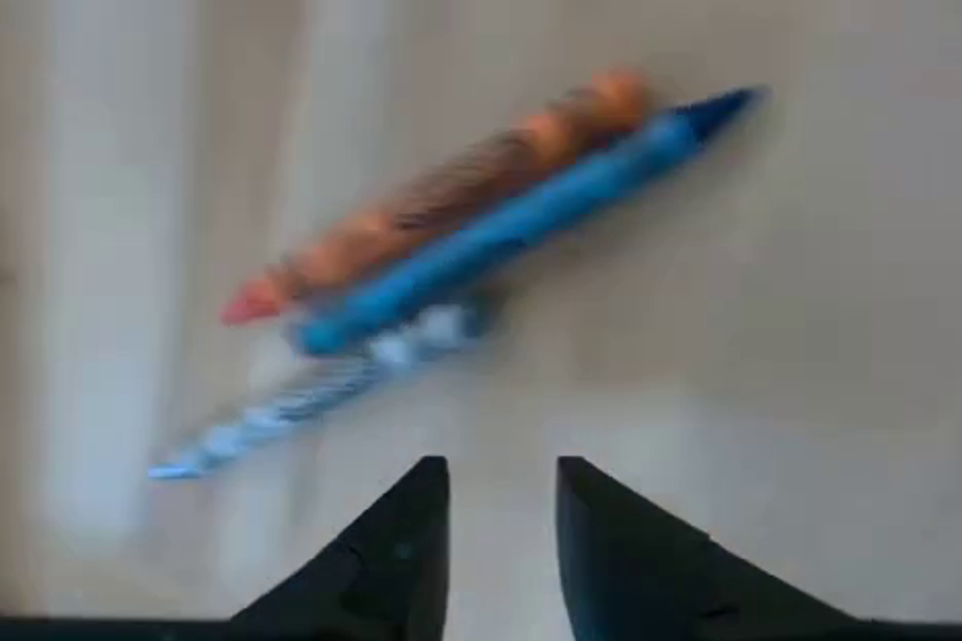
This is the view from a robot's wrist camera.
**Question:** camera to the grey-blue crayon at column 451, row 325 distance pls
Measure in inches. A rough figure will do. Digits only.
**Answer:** 5

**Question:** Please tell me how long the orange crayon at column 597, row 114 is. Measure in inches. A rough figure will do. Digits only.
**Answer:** 4

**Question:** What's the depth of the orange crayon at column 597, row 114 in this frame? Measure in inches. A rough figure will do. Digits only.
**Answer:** 4

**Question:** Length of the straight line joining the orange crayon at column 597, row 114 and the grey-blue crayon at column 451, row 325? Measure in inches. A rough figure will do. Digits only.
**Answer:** 2

